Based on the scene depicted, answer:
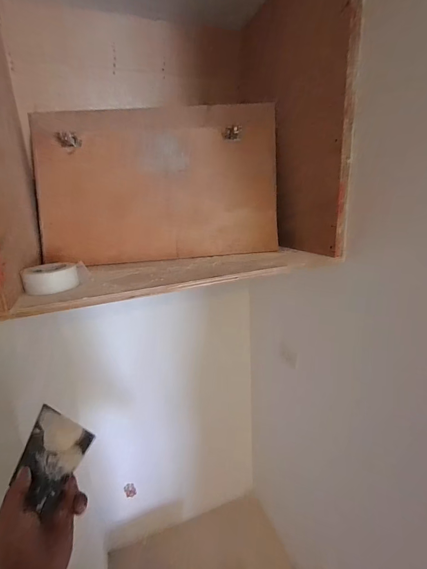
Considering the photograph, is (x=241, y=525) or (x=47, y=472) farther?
(x=241, y=525)

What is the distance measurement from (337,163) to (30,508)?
2.958ft

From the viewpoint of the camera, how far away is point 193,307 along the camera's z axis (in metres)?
1.60

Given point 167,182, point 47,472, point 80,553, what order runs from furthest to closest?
point 80,553 → point 167,182 → point 47,472

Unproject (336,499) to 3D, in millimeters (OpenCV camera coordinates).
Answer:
(557, 978, 1319)

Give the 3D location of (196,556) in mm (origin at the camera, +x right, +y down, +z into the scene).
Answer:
(-88, 1398, 1493)

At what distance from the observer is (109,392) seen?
142.7 cm

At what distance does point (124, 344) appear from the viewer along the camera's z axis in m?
1.43

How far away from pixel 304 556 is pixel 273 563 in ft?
0.55

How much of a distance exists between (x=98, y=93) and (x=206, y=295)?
101.3cm

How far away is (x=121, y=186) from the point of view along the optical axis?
88.5 cm

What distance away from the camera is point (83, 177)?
2.825ft

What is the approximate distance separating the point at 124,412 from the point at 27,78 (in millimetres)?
1417

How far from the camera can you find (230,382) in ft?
5.68

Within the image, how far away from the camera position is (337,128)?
2.416 ft

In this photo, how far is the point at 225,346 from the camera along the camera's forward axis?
169.8cm

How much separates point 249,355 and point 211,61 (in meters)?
1.36

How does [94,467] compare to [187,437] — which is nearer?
[94,467]

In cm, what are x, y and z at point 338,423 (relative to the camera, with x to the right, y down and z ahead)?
(61.3, 67.9, 141.7)

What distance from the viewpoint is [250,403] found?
171.2cm

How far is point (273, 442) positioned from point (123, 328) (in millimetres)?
1051

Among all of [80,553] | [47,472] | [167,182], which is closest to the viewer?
[47,472]
